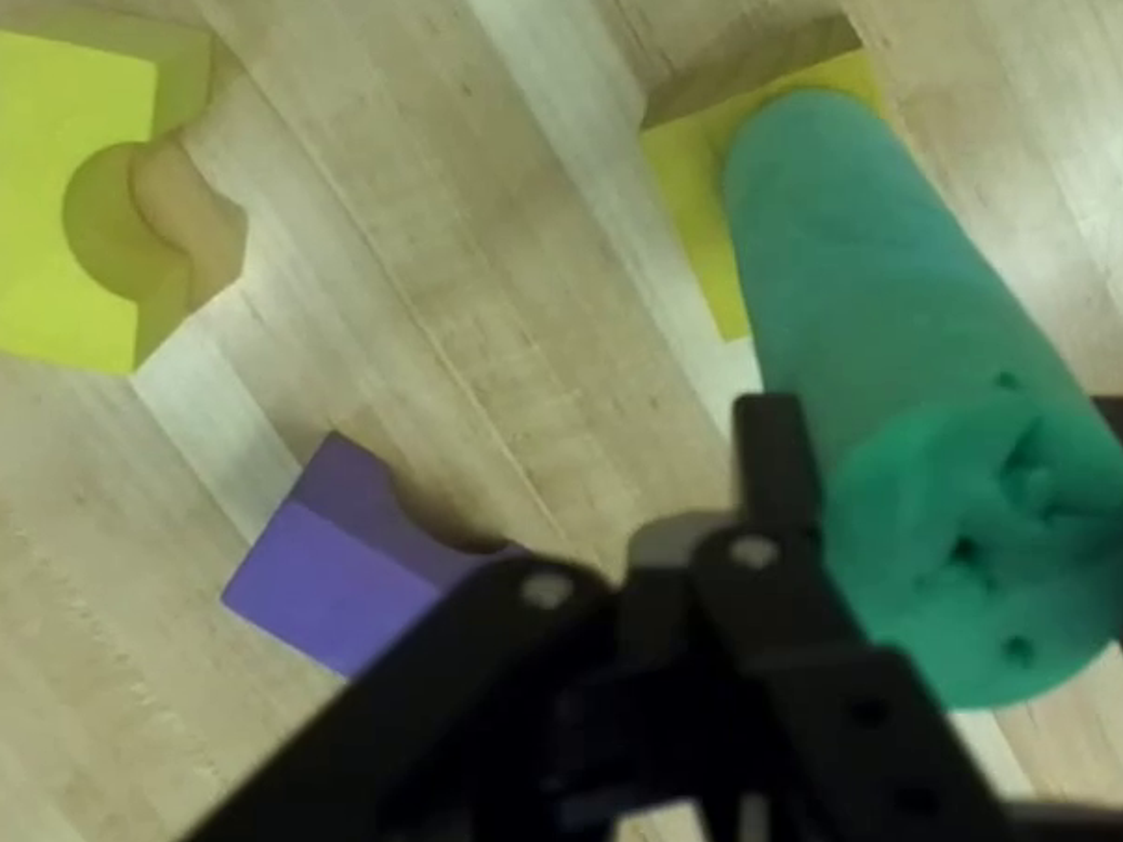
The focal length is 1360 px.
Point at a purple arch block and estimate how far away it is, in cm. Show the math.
Location: (343, 577)
Endpoints: (318, 658), (408, 517)
Apparent span = √((408 - 318)² + (658 - 517)²) = 167 px
True span ≈ 4.1 cm
Depth = focal length · true span / apparent span = 1360 · 4.1 / 167 = 33.4 cm
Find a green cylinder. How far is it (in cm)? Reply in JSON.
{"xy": [978, 478], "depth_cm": 14.1}
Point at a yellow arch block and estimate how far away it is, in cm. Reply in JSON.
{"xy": [95, 75], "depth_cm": 29.3}
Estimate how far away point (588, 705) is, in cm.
11.3
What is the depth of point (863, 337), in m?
0.16
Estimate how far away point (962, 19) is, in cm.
32.1
